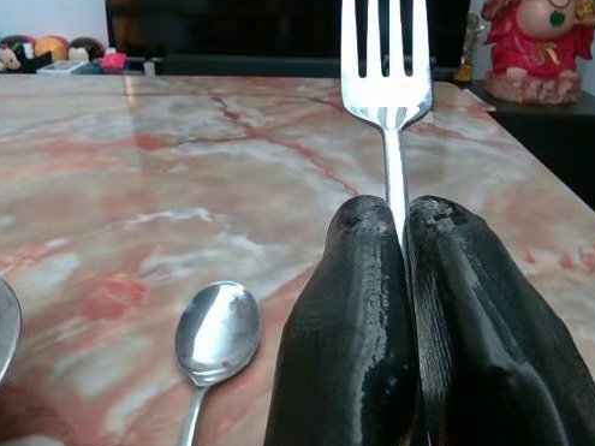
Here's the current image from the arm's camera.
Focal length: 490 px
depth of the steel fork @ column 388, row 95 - 13.1 centimeters
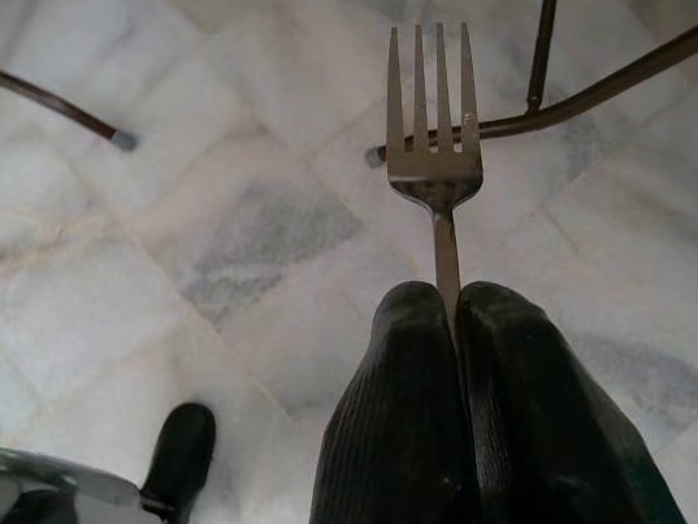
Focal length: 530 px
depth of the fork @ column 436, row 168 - 12.5 centimeters
